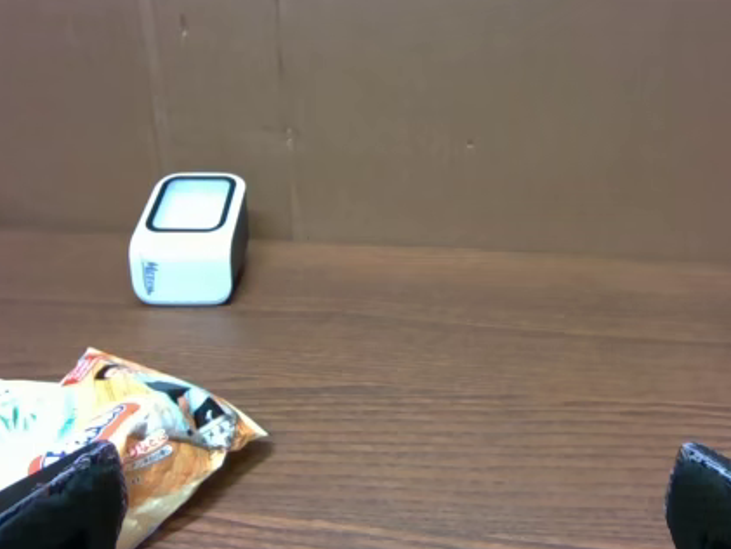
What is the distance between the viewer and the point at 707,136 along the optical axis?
54.0cm

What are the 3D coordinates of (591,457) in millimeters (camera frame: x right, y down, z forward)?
(140, 113, 342)

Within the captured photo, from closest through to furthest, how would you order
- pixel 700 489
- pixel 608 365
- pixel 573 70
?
pixel 700 489 → pixel 608 365 → pixel 573 70

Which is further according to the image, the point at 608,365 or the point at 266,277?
the point at 266,277

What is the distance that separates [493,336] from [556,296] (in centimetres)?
10.1

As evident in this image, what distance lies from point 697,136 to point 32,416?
1.984 ft

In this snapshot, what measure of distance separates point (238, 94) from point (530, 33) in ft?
0.983

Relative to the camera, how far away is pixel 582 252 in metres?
0.615

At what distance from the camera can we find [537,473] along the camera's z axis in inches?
13.11

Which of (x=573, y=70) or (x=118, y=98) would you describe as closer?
(x=573, y=70)

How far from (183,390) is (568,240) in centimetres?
44.7

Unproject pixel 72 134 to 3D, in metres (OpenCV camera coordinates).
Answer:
(-0.327, -0.157, 0.642)

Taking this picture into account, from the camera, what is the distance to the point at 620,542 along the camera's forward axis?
0.289 metres

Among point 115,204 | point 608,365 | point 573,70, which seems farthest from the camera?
point 115,204

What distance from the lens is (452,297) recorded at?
0.527 m

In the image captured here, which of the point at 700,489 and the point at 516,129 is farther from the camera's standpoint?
the point at 516,129

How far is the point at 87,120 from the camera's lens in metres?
0.631

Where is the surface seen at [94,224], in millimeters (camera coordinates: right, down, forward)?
(-324, -60, 690)

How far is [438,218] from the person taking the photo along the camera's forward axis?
2.035 ft

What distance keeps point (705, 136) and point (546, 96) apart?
6.50 inches

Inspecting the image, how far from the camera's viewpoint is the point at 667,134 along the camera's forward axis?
0.546 m

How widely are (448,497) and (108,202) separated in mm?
539

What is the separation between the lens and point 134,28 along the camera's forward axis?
1.897 feet
